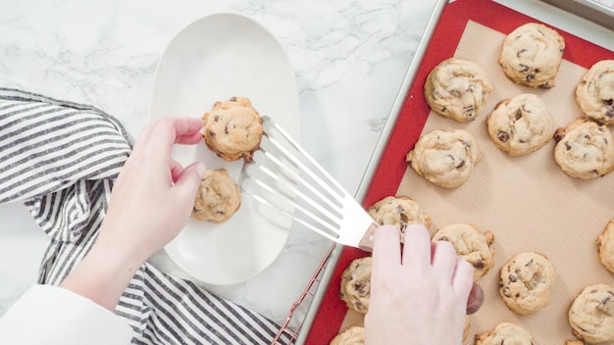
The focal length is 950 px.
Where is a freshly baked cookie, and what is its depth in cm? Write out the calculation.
Location: (444, 157)
Edge pixels: (406, 160), (480, 154)
Apparent size = √((480 − 406)² + (160 − 154)²) = 74 px
True size ≈ 7.3 cm
Depth = focal length × true size / apparent size = 950 × 7.3 / 74 = 93.7 cm
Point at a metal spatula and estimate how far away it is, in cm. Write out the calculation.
Location: (311, 195)
Edge pixels: (254, 154), (476, 311)
Apparent size = √((476 − 254)² + (311 − 154)²) = 272 px
True size ≈ 28.3 cm
Depth = focal length × true size / apparent size = 950 × 28.3 / 272 = 98.8 cm
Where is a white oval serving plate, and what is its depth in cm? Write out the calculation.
Location: (194, 93)
Edge pixels: (224, 15), (230, 283)
Apparent size = √((230 − 224)² + (283 − 15)²) = 268 px
True size ≈ 28.4 cm
Depth = focal length × true size / apparent size = 950 × 28.4 / 268 = 100.7 cm
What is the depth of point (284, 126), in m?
1.01
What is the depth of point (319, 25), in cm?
104.8
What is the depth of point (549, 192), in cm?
96.8
